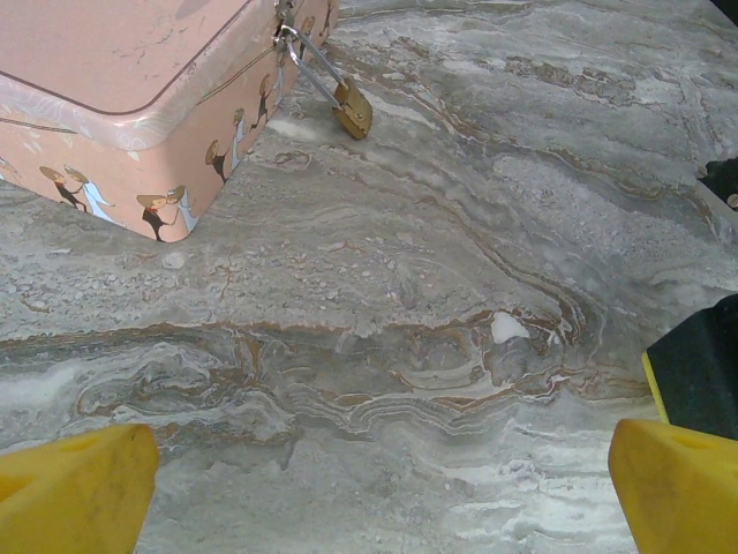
How far does the surface at [93, 534] lie from the point of view of this shot?
[a] 763 mm
[b] 74 mm
[c] 162 mm
[d] 351 mm
[b] 74 mm
Please tell me the depth of the surface at [216, 395] as seen from the camera.
[a] 203 mm
[b] 382 mm
[a] 203 mm
Distance from camera: which is greater, the surface at [714, 419] or the surface at [602, 119]?
[a] the surface at [602, 119]
[b] the surface at [714, 419]
[a] the surface at [602, 119]
Give me the direct distance from the surface at [392, 152] to the surface at [562, 70].
[a] 104 mm
[b] 191 mm
[c] 57 mm
[b] 191 mm
Please tell me the depth of the surface at [562, 70] as seen from the camera.
[a] 180 mm
[b] 376 mm
[b] 376 mm
